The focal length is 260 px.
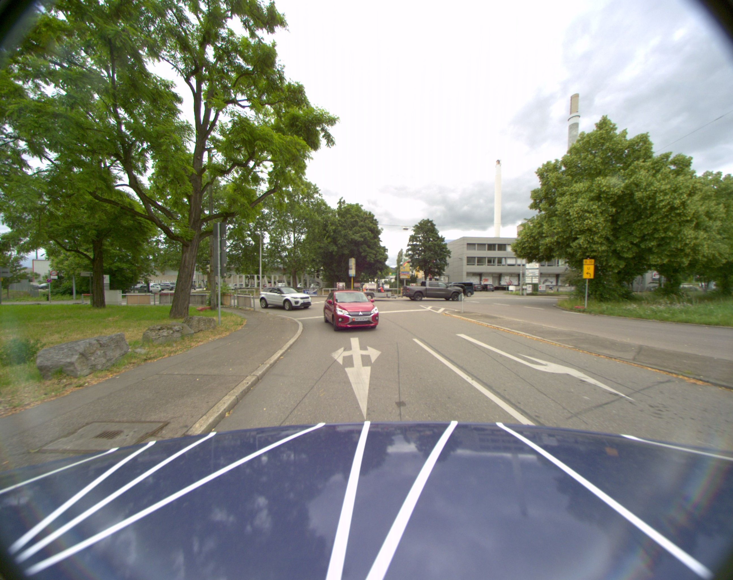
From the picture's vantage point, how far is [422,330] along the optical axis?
393 inches

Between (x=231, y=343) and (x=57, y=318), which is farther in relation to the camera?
(x=57, y=318)

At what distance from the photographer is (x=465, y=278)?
196 ft

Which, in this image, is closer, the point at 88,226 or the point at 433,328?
the point at 433,328

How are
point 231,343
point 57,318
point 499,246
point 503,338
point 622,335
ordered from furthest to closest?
point 499,246 > point 57,318 > point 622,335 > point 503,338 > point 231,343

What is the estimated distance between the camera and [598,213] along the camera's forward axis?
16.5 metres

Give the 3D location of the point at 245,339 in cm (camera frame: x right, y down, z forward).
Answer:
(-396, 151, 832)

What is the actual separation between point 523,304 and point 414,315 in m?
14.4

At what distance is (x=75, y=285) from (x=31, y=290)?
17.8 meters

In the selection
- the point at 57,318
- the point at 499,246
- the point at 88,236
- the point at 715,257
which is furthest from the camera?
the point at 499,246

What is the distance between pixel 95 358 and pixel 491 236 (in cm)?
6640

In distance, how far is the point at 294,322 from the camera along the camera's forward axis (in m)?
12.6

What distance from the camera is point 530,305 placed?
22.6m

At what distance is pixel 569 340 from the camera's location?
7.67 meters

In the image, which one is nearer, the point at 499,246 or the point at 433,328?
the point at 433,328

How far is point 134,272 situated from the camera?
137 feet

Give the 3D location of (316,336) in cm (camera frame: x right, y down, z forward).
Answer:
(-182, 153, 899)

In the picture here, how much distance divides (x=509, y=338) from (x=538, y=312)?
11170mm

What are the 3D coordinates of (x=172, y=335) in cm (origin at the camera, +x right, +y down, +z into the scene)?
(-506, 111, 668)

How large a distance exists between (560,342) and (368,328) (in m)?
6.01

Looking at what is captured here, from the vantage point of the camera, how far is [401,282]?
129ft

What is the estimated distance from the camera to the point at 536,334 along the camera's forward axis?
8.54 metres

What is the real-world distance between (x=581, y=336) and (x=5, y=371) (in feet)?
47.4
